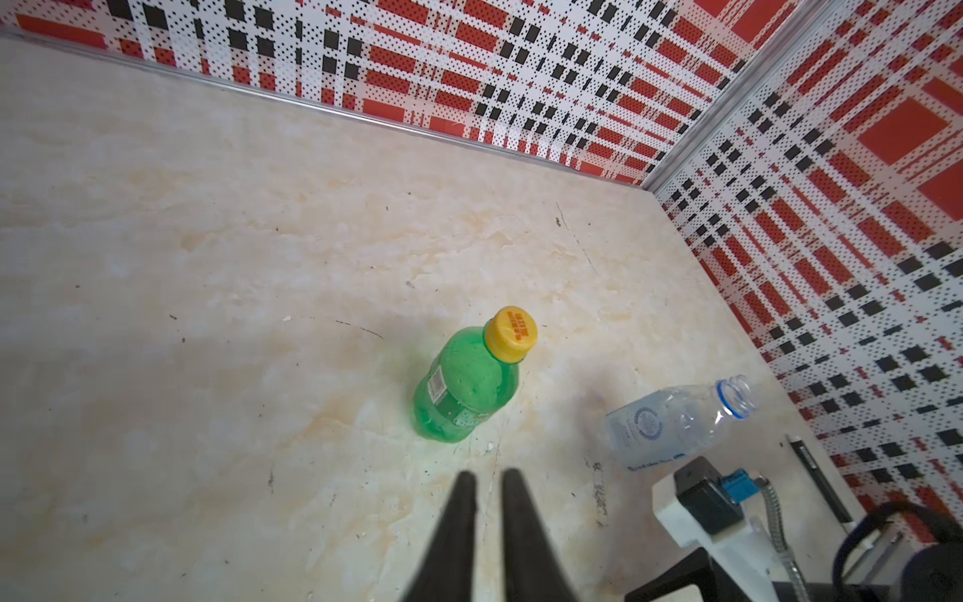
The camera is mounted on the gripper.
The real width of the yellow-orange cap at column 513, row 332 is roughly 3 cm.
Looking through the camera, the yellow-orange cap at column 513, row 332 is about 20 cm away.
